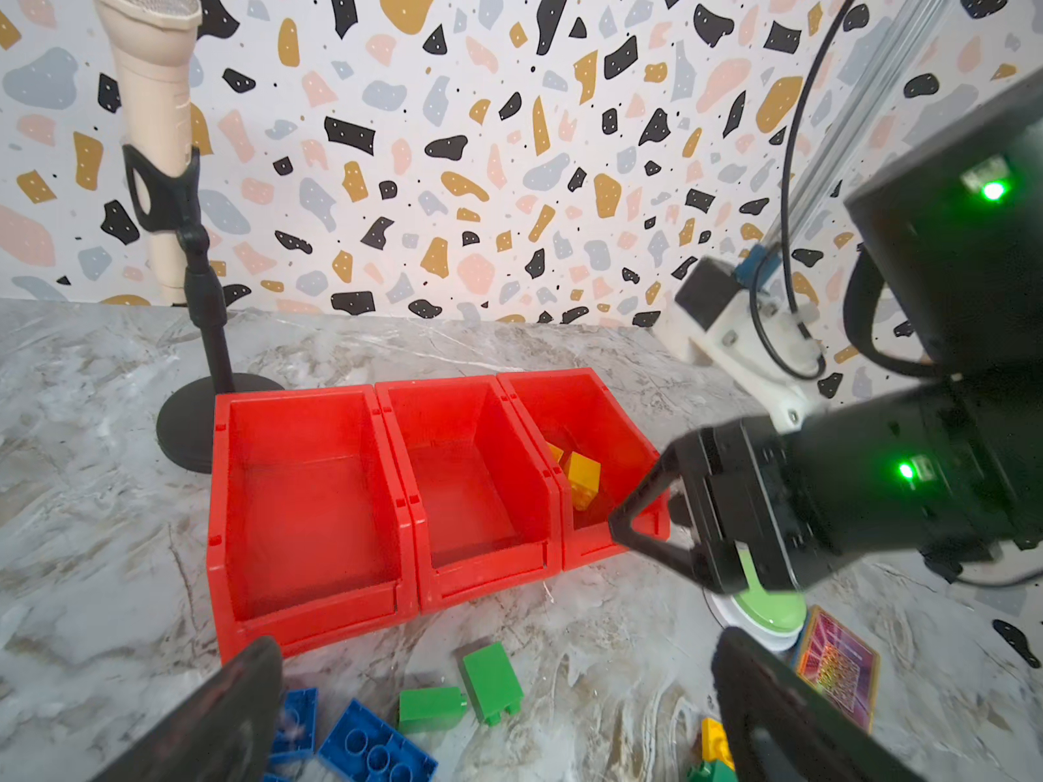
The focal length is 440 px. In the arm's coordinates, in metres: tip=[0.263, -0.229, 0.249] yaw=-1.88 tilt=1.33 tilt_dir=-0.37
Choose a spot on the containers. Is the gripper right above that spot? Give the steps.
Containers: pixel (306, 515)
Going straight down, the gripper lands: below the picture
Offset right in the picture ≈ -0.102 m
Offset up in the picture ≈ 0.191 m
Picture right, in the arm's axes = (cos(yaw), sin(yaw)) = (cos(-1.88), sin(-1.88)) = (-0.304, -0.953)
Picture up, in the arm's axes = (-sin(yaw), cos(yaw)) = (0.953, -0.304)
Move = offset right * picture right + offset up * picture up = -0.102 * (-0.304, -0.953) + 0.191 * (0.953, -0.304) = (0.213, 0.039) m
Goal = tip + move = (0.263, -0.229) + (0.213, 0.039) = (0.476, -0.190) m
Distance to move = sqrt(0.213^2 + 0.039^2) = 0.217 m
Lined up (within 0.02 m)? 0.217 >= 0.02, so no
